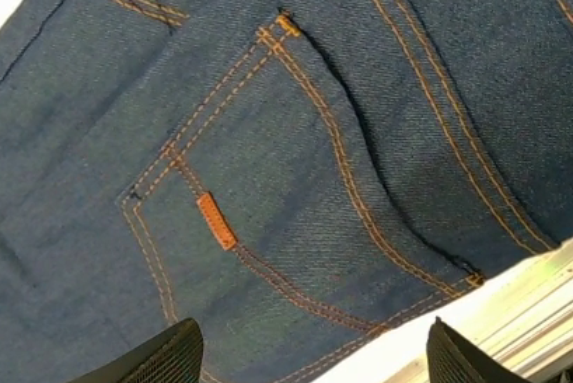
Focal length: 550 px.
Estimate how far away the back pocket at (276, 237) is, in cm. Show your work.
Real span ≈ 13.5 cm
Edge pixels: (189, 115), (355, 348)
Span in the image = √((355 - 189)² + (348 - 115)²) = 286 px
Depth = focal length × real span / span in the image = 550 × 13.5 / 286 = 26.0 cm
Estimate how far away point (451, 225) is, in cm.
24.4
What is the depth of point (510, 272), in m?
0.273
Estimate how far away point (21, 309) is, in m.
0.341
